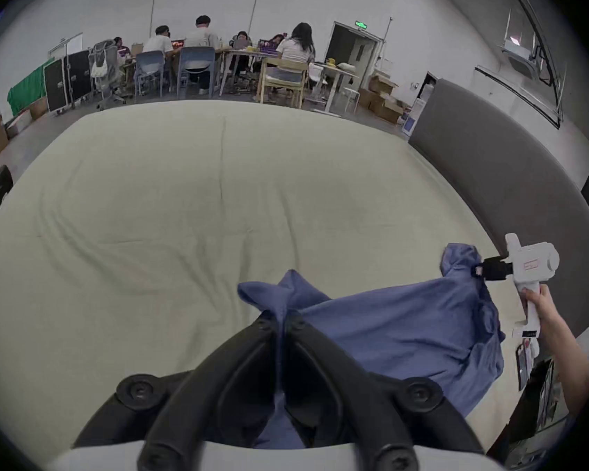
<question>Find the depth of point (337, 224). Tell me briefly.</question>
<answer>Looks like 384 millimeters.</answer>
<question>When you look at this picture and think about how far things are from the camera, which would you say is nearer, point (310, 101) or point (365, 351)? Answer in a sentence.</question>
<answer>Point (365, 351) is nearer.</answer>
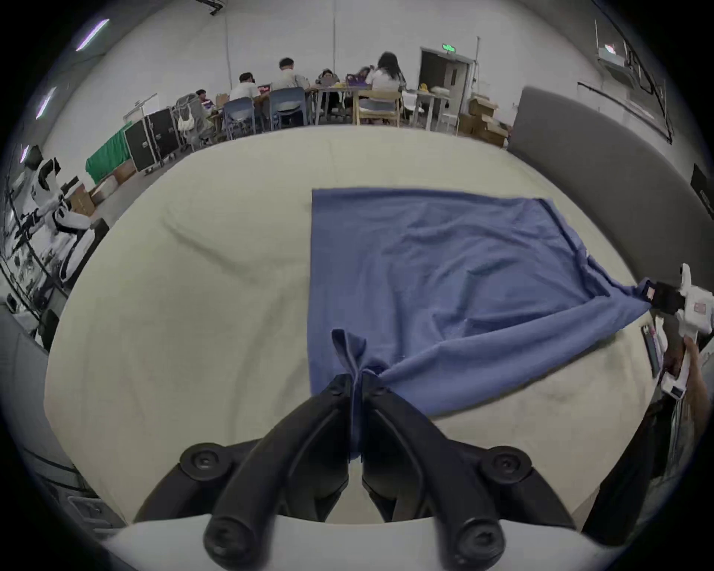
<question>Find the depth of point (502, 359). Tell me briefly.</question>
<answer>Looks like 152 millimeters.</answer>
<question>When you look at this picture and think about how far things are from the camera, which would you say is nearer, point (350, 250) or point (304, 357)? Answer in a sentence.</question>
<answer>Point (304, 357) is nearer.</answer>
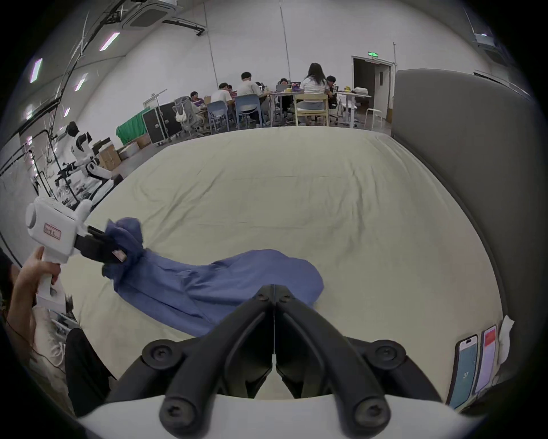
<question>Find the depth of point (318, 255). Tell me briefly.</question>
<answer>Looks like 301 millimeters.</answer>
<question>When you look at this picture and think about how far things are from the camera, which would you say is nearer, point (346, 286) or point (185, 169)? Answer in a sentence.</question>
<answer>Point (346, 286) is nearer.</answer>
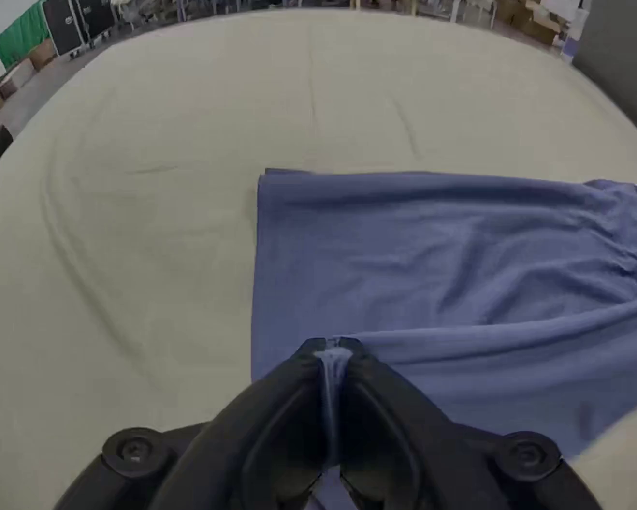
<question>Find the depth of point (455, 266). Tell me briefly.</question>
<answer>Looks like 190 millimeters.</answer>
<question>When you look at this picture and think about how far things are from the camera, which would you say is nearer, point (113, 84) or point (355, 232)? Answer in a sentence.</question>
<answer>Point (355, 232) is nearer.</answer>
